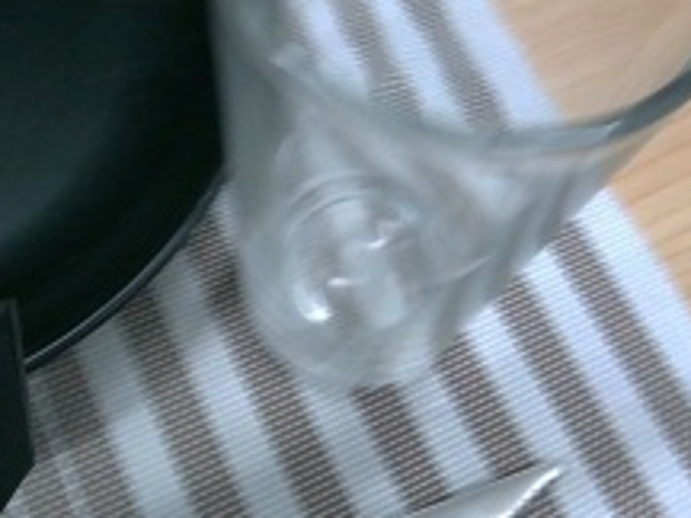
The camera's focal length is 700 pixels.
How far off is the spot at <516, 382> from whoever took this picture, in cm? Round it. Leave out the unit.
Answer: 18
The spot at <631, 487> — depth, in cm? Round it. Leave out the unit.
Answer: 17
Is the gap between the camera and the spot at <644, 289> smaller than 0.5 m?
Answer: Yes
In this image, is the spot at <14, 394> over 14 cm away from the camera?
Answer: No
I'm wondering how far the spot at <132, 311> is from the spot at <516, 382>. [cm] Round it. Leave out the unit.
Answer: 10
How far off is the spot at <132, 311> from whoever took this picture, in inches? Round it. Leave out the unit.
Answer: 7
